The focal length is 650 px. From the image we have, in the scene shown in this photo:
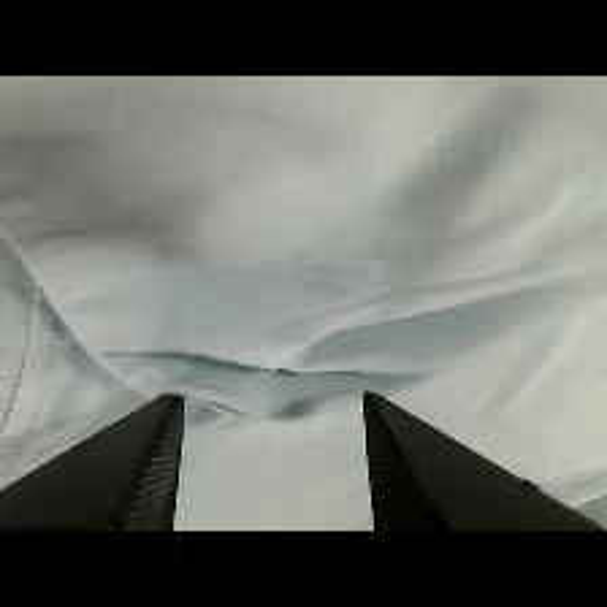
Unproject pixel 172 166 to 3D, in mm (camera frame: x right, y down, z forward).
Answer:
(-28, -37, 162)

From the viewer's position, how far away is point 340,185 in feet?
0.611

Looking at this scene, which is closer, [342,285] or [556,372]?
[342,285]

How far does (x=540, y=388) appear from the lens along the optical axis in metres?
0.308

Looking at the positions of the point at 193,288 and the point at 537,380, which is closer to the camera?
the point at 193,288

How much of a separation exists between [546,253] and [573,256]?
0.051 ft

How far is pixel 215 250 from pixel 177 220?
0.052 feet

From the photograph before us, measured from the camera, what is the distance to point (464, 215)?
0.214 meters

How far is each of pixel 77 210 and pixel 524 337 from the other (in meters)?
0.194

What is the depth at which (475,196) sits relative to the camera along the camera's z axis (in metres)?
0.210

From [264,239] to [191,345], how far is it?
4.2 centimetres

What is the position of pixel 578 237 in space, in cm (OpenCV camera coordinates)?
(11.2, -2.9, 24.6)

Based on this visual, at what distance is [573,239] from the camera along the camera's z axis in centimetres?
24.5

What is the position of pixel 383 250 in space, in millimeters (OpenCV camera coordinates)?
(32, -20, 209)

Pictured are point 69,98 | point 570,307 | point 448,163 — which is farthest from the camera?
point 570,307

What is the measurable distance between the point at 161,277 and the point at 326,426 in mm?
107

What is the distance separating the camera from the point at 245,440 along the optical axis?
0.244m

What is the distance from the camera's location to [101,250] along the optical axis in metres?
0.169

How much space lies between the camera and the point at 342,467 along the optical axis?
28.3cm

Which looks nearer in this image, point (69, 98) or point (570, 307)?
point (69, 98)

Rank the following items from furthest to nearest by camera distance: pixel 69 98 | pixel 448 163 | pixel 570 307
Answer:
pixel 570 307, pixel 448 163, pixel 69 98

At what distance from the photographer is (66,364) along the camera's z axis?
18.8 cm
